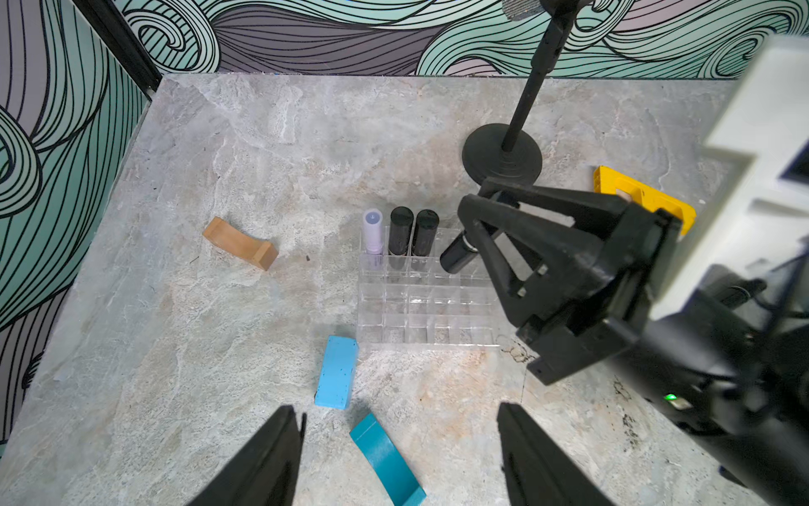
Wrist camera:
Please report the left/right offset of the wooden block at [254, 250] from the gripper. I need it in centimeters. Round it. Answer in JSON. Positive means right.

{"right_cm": -16}

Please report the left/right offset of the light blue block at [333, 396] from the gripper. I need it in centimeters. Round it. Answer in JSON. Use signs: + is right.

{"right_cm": -6}

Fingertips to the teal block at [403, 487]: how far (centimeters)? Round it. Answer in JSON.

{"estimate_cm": 19}

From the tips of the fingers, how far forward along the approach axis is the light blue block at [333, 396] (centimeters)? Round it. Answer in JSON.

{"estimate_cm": 11}

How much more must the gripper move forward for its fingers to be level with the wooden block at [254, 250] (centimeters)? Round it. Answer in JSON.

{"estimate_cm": 23}

